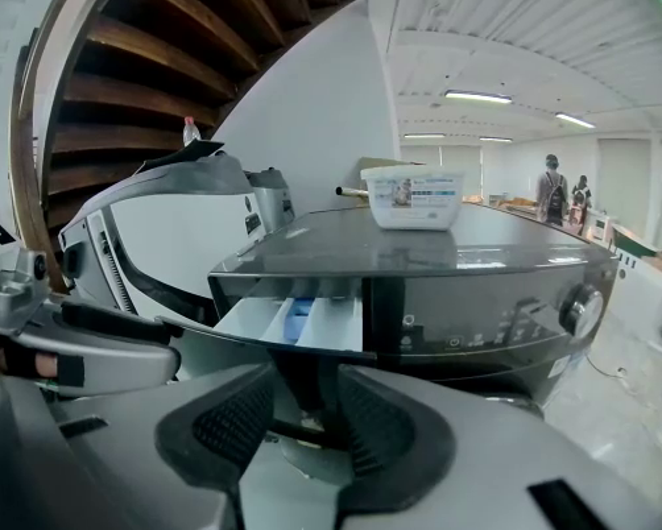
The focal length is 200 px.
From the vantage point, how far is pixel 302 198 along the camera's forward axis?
5.034 ft

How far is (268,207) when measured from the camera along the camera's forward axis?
3.441 ft

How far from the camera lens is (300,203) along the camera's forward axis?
155.1 centimetres

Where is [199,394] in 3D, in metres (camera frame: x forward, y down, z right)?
(0.055, 0.047, -0.046)

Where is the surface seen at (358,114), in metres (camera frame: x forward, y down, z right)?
(1.304, -1.128, 0.224)

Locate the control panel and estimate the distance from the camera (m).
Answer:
[480,305], 0.171 m

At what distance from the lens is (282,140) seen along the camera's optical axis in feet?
4.490

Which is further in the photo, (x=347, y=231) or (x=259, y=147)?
(x=259, y=147)

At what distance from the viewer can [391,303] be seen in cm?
18.4

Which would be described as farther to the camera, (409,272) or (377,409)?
(409,272)

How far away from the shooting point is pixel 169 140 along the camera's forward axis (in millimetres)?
1057

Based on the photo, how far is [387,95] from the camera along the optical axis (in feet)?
4.072

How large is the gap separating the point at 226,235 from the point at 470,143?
629.1 cm

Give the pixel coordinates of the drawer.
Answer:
(293, 319)

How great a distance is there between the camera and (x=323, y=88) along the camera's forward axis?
1222mm

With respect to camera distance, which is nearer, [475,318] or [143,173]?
[475,318]

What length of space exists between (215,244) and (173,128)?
1.415 m

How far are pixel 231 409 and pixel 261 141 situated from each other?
173.7cm

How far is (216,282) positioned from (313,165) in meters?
1.447
